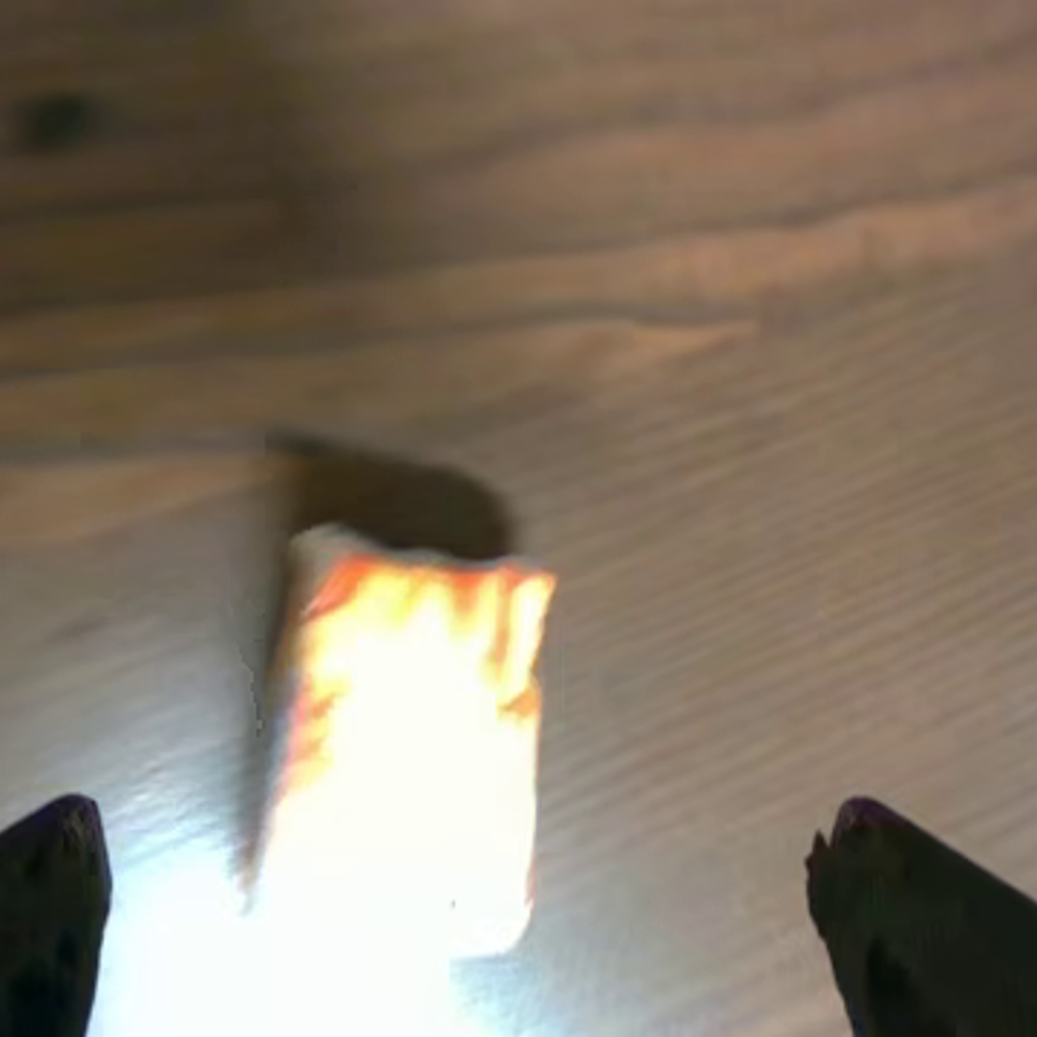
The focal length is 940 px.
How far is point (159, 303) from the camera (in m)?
0.180
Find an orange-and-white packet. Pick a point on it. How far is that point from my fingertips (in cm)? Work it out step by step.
Where the fingertips would meet: pixel (447, 851), depth ≈ 9.5 cm
Orange-and-white packet: pixel (396, 859), depth ≈ 16.9 cm
Forward = object depth − fingertip depth = 16.9 − 9.5 = 7.4 cm
Right of the fingertips ≈ -1.0 cm
Down from the fingertips ≈ 2.8 cm
Total distance = √(forward² + right² + down²) = √(7.4² + (-1.0)² + 2.8²) = 8.0 cm
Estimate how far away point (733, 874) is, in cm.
22.1
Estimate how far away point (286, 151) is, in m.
0.186
